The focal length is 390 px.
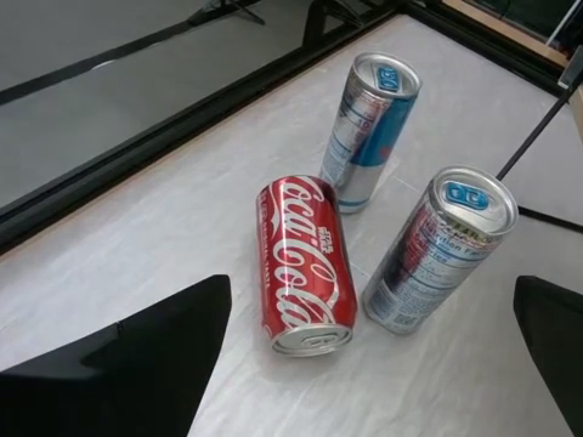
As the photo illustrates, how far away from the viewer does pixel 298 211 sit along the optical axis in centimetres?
27.5

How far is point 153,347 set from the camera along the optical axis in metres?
0.073

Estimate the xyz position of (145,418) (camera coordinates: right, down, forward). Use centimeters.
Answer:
(-2.6, 3.5, 7.2)

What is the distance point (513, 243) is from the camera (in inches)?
14.79

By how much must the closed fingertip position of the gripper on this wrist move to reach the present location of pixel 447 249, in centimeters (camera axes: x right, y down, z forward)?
(6.6, -0.3, 10.6)

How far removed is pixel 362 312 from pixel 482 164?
10.06 inches

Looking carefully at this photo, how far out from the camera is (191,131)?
39.1 cm

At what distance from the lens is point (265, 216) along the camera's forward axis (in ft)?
0.945

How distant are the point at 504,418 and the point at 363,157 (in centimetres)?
22.3

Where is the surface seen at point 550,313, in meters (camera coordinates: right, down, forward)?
(0.060, 0.022, 0.084)

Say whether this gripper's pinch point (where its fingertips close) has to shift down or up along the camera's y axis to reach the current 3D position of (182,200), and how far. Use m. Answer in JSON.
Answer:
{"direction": "up", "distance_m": 0.035}

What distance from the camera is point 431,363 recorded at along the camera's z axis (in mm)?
290

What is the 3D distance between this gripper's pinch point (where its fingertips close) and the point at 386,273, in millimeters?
169

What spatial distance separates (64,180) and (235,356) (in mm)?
195

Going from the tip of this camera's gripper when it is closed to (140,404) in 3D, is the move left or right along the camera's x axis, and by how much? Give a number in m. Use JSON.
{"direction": "left", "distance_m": 0.048}

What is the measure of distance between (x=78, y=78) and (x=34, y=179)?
1.756 ft

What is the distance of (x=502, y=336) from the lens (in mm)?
312

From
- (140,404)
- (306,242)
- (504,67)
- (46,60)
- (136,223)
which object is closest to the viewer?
(140,404)

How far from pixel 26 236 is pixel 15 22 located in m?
1.997

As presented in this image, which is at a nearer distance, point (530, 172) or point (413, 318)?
point (413, 318)

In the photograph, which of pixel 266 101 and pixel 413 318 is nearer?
pixel 413 318

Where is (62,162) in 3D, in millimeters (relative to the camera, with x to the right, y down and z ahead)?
(-771, -191, 1418)

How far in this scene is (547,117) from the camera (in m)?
0.311

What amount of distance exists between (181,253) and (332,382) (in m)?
0.151

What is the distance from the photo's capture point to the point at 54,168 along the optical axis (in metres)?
1.397

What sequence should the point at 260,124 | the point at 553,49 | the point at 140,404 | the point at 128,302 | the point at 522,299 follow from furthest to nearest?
the point at 553,49
the point at 260,124
the point at 128,302
the point at 522,299
the point at 140,404

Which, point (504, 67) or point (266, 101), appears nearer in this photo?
point (266, 101)
